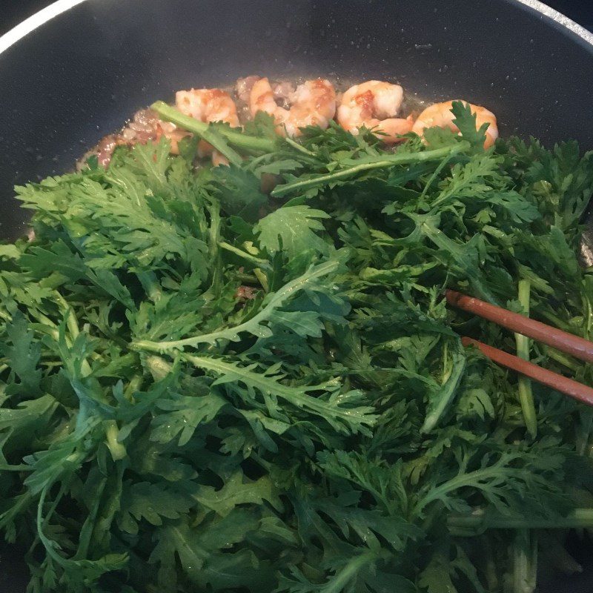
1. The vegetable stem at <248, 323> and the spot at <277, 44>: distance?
Somewhere around 21.5 cm.
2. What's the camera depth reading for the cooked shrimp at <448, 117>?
Roughly 34.8 cm from the viewpoint.
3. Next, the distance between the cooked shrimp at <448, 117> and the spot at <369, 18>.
They're about 8.0 cm apart.
